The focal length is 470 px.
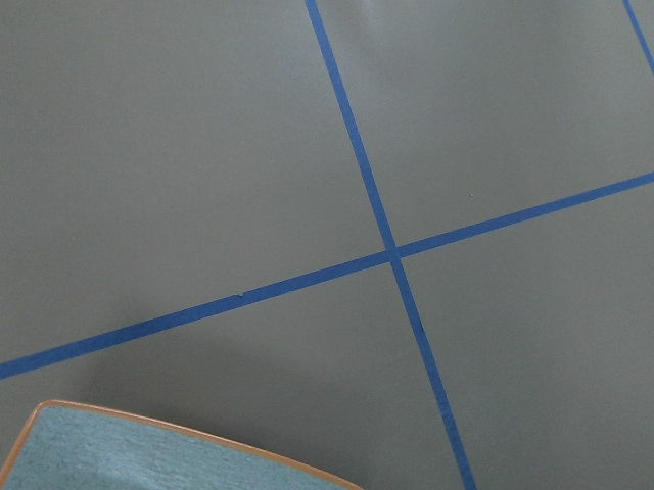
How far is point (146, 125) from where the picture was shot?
1.206ft

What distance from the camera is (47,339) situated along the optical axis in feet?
1.05

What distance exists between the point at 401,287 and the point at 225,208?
16.1 cm

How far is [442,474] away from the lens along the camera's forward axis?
1.267ft

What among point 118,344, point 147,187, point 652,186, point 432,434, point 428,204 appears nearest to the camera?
point 118,344

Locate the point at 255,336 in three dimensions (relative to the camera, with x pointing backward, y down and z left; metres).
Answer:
(-0.363, 0.068, 0.054)

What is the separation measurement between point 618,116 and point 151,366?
53.3 cm

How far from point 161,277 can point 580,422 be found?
390 millimetres

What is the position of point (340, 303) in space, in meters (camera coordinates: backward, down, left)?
(-0.387, 0.046, -0.011)

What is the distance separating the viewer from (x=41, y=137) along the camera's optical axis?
0.34m

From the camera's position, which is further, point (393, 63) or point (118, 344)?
point (393, 63)

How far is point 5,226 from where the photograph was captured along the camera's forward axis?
32.7cm

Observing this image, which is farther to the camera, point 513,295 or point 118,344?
point 513,295

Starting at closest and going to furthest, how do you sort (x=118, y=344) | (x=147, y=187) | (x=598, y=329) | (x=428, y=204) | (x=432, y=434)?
(x=118, y=344), (x=147, y=187), (x=432, y=434), (x=428, y=204), (x=598, y=329)

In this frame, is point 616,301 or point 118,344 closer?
point 118,344

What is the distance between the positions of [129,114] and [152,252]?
0.11m

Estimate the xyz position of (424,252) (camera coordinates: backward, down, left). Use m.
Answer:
(-0.419, 0.005, -0.086)

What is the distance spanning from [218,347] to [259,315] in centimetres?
3.8

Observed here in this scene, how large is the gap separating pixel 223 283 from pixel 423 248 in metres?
0.18

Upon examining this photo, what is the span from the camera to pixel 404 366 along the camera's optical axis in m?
0.39

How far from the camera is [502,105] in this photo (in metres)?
0.47

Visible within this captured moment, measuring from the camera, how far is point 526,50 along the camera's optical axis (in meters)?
0.50

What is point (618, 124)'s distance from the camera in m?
0.52
